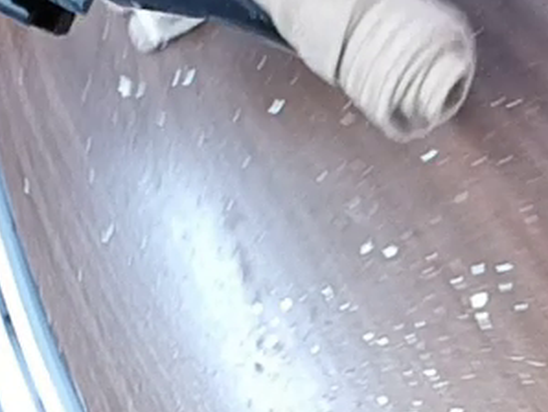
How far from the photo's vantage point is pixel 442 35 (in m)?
0.171

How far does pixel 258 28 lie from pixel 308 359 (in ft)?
0.430

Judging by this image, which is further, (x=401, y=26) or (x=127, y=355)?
(x=127, y=355)

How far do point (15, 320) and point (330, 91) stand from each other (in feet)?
0.661

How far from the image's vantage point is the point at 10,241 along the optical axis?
0.323 meters

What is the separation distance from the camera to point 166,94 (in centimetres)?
30.2

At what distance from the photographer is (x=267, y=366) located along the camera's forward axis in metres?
0.255

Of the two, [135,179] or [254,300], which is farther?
[135,179]

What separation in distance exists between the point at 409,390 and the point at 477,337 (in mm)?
34

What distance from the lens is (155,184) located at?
0.962 feet

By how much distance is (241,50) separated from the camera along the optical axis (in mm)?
290

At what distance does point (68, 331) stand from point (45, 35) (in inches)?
6.74

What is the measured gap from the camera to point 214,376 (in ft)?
0.864

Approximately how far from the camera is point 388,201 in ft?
0.818

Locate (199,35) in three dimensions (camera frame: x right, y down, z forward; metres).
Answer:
(-0.038, -0.084, 0.301)

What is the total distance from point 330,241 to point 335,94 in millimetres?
64

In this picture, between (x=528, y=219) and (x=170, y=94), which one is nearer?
(x=528, y=219)

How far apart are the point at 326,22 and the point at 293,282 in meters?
0.115

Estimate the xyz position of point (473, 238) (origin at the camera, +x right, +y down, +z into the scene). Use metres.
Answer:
(0.077, 0.013, 0.233)

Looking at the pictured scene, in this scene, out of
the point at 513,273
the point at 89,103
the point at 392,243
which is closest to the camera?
the point at 513,273

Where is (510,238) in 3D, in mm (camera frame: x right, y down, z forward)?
(90, 13, 228)

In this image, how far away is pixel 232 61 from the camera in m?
0.290

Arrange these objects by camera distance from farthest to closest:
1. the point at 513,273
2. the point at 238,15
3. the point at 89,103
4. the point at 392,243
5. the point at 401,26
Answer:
the point at 89,103 → the point at 392,243 → the point at 513,273 → the point at 238,15 → the point at 401,26
